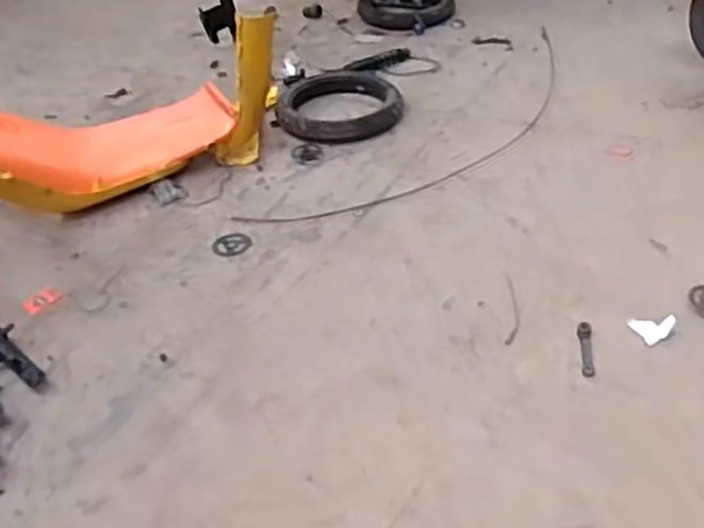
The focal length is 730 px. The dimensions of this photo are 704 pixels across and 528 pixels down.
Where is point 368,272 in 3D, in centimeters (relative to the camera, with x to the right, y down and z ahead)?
(4.0, 1.7, 157.3)

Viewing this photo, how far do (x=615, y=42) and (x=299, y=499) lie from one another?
1894 mm

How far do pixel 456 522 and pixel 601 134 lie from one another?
124.0 cm

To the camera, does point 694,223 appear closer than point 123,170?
Yes

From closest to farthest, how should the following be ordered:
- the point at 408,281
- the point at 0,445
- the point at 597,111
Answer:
the point at 0,445, the point at 408,281, the point at 597,111

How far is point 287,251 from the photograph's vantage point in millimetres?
1668

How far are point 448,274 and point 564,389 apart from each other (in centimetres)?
36.9

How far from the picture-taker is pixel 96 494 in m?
1.219

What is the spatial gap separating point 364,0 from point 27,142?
1333mm

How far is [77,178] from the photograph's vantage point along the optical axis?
1806mm

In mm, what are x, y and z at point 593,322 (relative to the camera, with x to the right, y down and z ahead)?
(470, 115, 1372)

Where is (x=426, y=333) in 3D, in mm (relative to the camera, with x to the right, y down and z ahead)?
(149, 134, 1411)

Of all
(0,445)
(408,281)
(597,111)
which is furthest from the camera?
(597,111)

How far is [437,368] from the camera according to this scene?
1.340 meters

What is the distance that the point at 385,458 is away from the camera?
1.218m

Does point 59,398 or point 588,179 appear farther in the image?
point 588,179

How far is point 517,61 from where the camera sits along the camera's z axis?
2.317 m

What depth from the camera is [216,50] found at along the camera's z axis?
253.7 cm

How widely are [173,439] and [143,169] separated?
0.813 meters

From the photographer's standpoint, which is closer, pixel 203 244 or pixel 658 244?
pixel 658 244

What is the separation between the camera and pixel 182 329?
1520 mm

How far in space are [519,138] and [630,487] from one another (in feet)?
3.528

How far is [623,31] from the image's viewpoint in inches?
95.30
